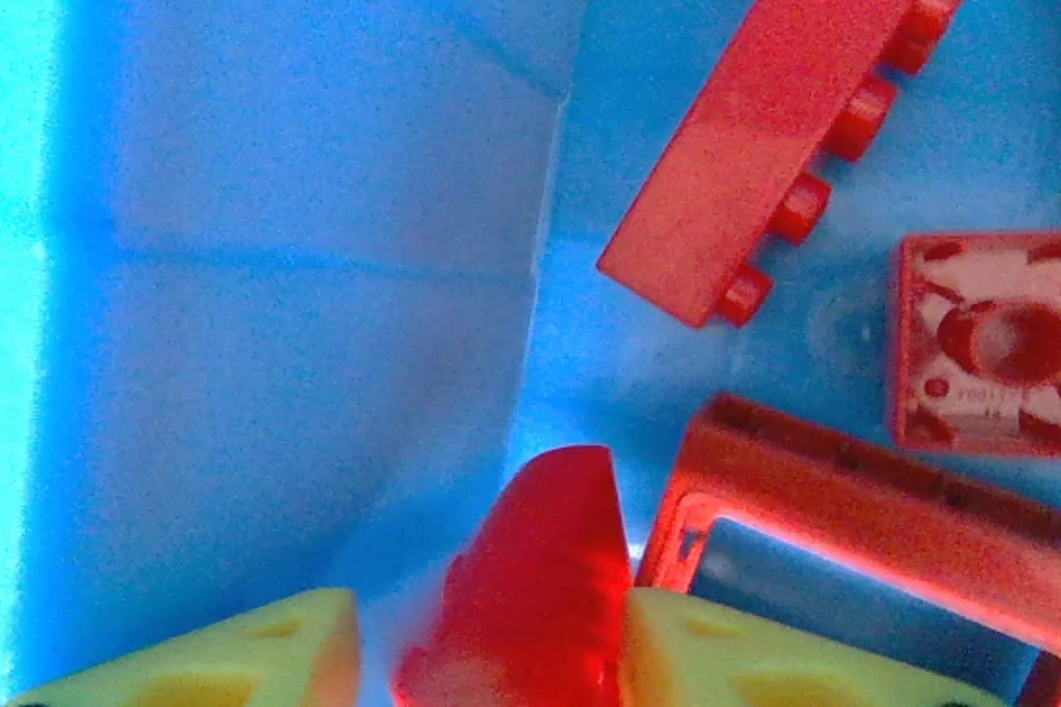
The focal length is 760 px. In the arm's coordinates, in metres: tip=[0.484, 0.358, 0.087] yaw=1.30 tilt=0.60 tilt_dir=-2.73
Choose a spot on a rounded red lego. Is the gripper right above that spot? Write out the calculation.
Rounded red lego: at (523, 645)
Going straight down, the gripper lands at: (505, 609)
Error right in the picture ≈ 0.003 m
Error up in the picture ≈ -0.004 m
Picture right, in the arm's axes = (cos(yaw), sin(yaw)) = (cos(1.30), sin(1.30)) = (0.267, 0.964)
Picture up, in the arm's axes = (-sin(yaw), cos(yaw)) = (-0.964, 0.267)
Move = error right · picture right + error up · picture up = 0.003 · (0.267, 0.964) + (-0.004) · (-0.964, 0.267) = (0.005, 0.002) m
New position = tip + move = (0.484, 0.358) + (0.005, 0.002) = (0.489, 0.360) m
Length of the move = √(0.005² + 0.002²) = 0.005 m
Lined up (within 0.02 m)? 0.005 < 0.02, so yes
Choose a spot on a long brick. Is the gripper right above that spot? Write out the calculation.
Long brick: at (785, 103)
Going straight down, the gripper lands at: (505, 609)
Error right in the picture ≈ 0.034 m
Error up in the picture ≈ 0.068 m
Picture right, in the arm's axes = (cos(yaw), sin(yaw)) = (cos(1.30), sin(1.30)) = (0.267, 0.964)
Picture up, in the arm's axes = (-sin(yaw), cos(yaw)) = (-0.964, 0.267)
Move = error right · picture right + error up · picture up = 0.034 · (0.267, 0.964) + 0.068 · (-0.964, 0.267) = (-0.056, 0.051) m
New position = tip + move = (0.484, 0.358) + (-0.056, 0.051) = (0.428, 0.409) m
Length of the move = √((-0.056)² + 0.051²) = 0.076 m
Lined up (within 0.02 m)? 0.076 ≥ 0.02, so no
